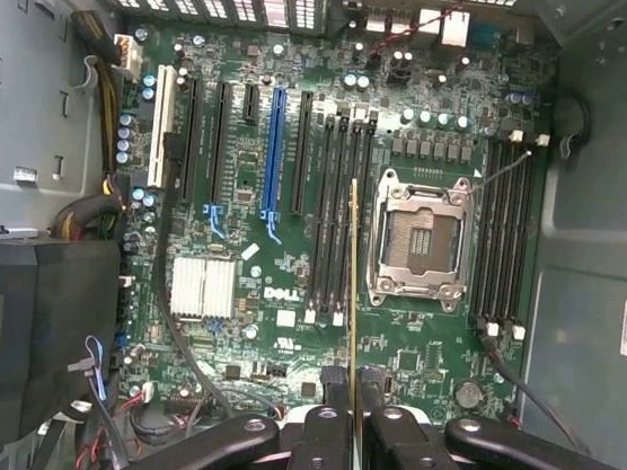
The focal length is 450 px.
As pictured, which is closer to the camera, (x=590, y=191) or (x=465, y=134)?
(x=590, y=191)

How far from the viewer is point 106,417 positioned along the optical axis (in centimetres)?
23.8

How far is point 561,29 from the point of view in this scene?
0.28 meters

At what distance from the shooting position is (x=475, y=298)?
0.34m

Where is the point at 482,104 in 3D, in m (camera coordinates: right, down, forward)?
(0.129, -0.100, 0.335)

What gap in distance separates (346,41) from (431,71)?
67mm

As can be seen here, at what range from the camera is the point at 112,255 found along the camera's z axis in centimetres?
29.9

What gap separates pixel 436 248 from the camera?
33.5 centimetres

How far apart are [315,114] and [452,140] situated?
4.16 inches

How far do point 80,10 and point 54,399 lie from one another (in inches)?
8.83

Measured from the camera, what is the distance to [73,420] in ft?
0.92

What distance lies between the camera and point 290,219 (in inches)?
13.21

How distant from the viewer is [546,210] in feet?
1.10

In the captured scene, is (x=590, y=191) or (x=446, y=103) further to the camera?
(x=446, y=103)

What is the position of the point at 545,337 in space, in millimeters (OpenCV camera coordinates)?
(170, 75, 317)

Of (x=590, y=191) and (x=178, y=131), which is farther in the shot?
(x=178, y=131)

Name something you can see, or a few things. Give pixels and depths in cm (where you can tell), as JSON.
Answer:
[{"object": "motherboard", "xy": [250, 294], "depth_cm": 33.6}, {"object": "empty CPU socket", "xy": [420, 238], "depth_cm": 33.4}, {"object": "ram", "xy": [354, 294]}]

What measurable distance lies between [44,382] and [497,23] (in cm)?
36.6
